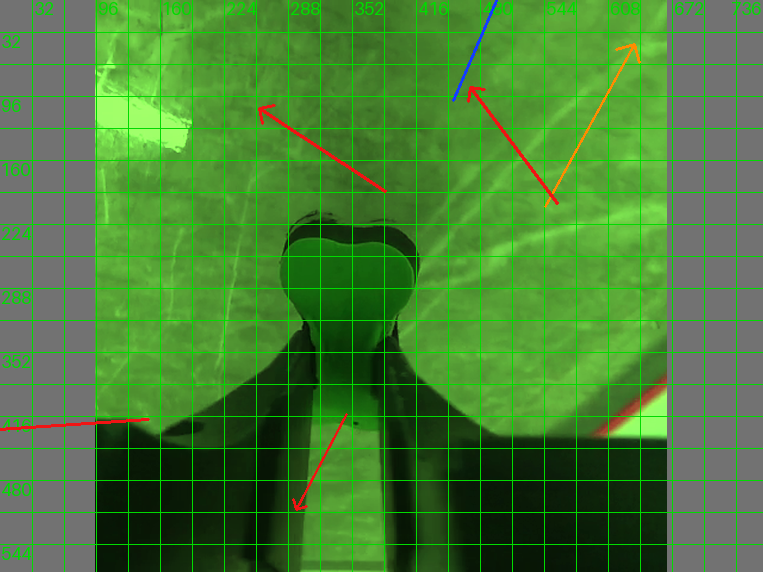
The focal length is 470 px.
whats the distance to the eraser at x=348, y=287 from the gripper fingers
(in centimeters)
About 3 cm
